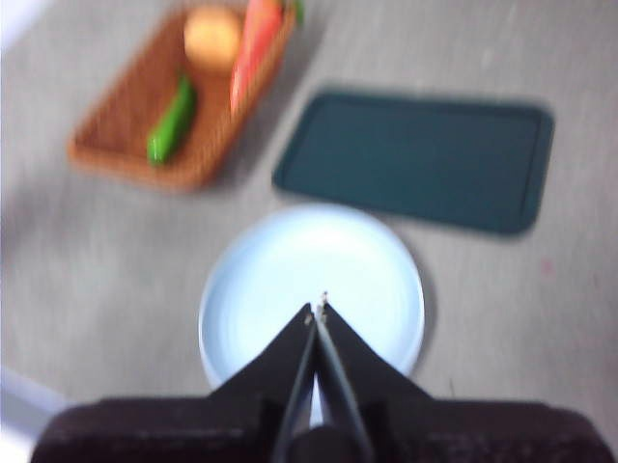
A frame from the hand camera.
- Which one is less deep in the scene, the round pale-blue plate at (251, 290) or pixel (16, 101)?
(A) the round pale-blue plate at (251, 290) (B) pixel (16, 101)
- A
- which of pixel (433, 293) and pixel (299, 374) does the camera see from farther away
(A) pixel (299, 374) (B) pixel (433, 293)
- B
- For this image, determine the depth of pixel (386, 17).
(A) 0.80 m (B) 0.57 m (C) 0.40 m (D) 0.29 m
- B
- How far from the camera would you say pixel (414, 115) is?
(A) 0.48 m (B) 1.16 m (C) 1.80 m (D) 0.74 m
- A
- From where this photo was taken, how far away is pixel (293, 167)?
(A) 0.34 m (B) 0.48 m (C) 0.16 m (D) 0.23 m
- B
